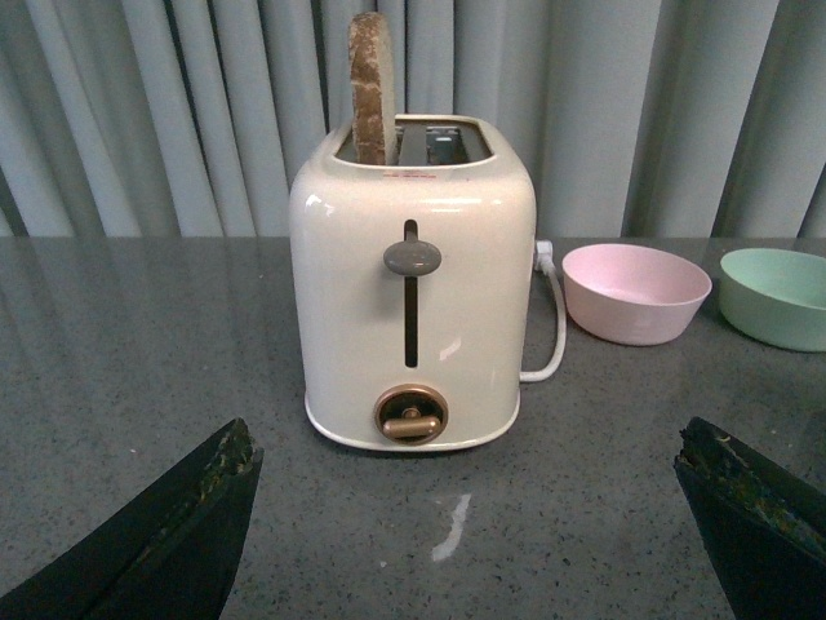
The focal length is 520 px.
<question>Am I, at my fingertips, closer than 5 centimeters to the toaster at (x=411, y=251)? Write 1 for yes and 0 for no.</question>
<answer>0</answer>
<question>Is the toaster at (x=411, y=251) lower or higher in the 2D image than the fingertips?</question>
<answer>higher</answer>
